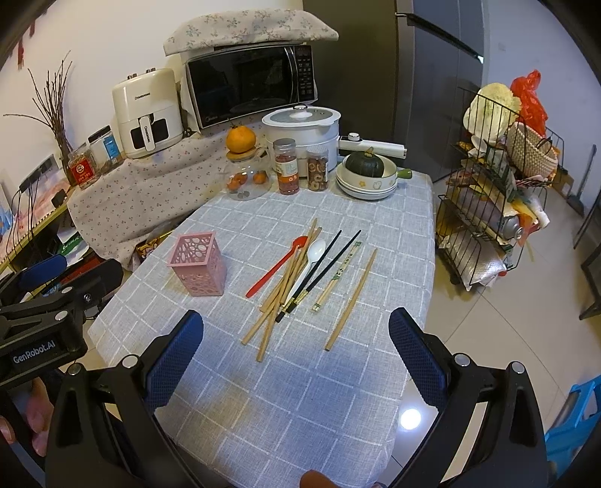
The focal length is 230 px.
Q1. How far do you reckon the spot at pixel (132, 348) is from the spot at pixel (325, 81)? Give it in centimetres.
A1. 117.2

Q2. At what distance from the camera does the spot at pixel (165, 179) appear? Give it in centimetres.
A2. 69.1

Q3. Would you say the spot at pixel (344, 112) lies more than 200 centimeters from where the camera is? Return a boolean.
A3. false

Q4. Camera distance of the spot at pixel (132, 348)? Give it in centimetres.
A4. 33.2

